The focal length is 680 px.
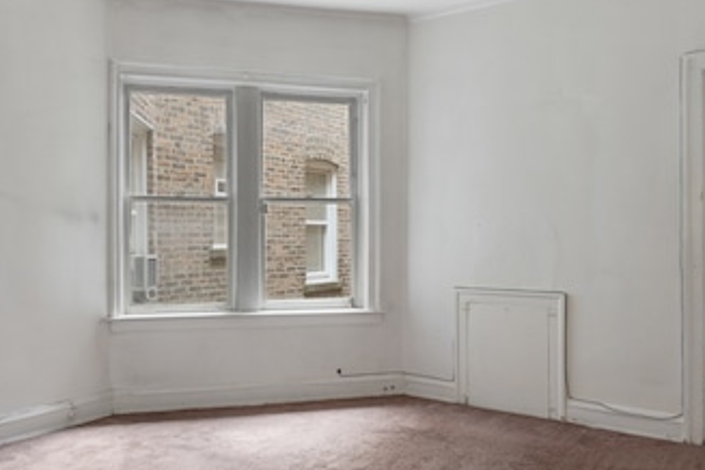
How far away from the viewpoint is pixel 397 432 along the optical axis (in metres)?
3.84

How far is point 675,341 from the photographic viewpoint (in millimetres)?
3803

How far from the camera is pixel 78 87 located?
3.90 m

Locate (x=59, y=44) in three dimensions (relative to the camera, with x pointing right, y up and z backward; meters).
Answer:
(-1.69, 1.10, -3.78)

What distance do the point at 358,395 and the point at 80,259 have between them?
6.70ft

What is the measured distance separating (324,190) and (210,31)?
129 centimetres

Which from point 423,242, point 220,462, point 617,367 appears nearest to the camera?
point 220,462

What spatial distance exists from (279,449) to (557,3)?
119 inches

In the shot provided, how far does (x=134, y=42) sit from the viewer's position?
13.5 ft

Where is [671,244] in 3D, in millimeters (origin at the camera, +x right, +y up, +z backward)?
(1692, -57, -3837)

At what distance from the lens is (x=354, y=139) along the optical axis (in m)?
4.75

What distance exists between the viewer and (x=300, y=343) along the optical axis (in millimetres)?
4490

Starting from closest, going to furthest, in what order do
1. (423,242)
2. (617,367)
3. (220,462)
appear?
(220,462) < (617,367) < (423,242)

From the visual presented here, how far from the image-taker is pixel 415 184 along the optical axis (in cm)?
474

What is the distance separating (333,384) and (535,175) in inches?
73.6

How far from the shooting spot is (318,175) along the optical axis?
4685 mm

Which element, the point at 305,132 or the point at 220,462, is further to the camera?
the point at 305,132

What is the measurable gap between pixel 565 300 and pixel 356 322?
1.33m

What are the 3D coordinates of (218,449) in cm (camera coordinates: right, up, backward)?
(-70, -112, -345)

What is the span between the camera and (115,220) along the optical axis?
411cm

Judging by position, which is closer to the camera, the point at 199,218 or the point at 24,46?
the point at 24,46

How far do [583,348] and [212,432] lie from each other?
221 cm
